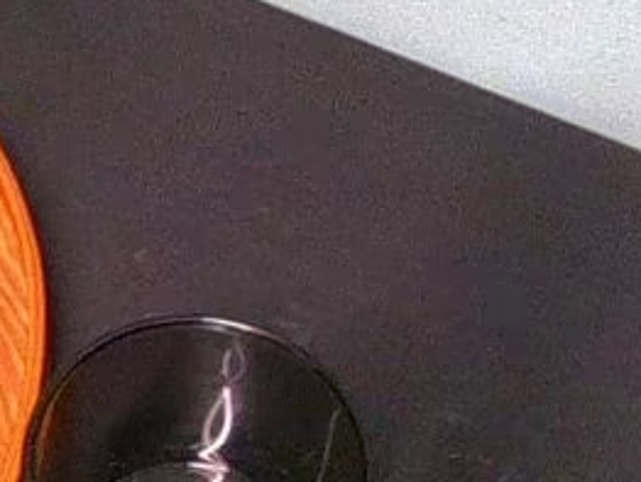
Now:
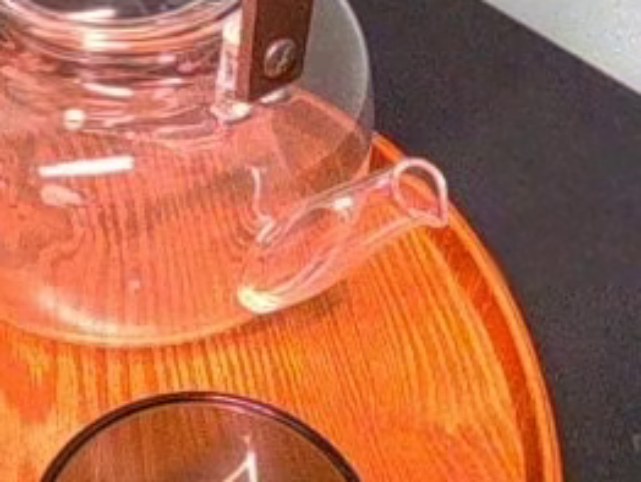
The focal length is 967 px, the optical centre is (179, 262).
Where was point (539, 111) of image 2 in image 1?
out of view
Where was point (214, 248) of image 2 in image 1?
out of view
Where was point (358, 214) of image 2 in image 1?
out of view
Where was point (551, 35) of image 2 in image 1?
out of view
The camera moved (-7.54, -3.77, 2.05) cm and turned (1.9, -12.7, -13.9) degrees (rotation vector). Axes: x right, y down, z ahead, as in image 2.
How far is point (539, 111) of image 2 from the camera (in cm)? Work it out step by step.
Same point in image 1: out of view, so can't triangulate
Depth by eye ~ 36.8 cm
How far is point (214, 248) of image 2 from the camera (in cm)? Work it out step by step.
Same point in image 1: out of view, so can't triangulate
Depth by eye ~ 24.6 cm
